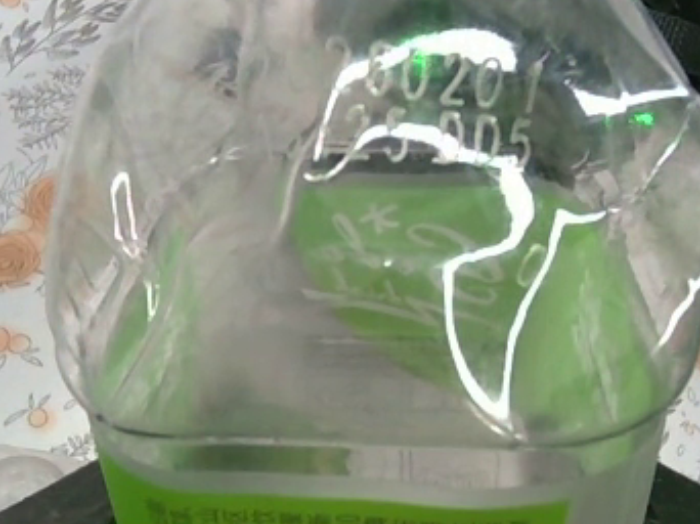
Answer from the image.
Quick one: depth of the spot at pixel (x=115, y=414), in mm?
62 millimeters

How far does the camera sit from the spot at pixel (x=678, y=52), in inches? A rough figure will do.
9 inches

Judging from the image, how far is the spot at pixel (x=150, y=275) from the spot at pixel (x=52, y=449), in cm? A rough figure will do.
32 centimeters

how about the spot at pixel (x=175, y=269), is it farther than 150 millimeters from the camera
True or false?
False

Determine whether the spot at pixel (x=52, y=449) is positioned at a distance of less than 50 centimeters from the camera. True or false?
True

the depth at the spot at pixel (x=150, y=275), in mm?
62 millimeters

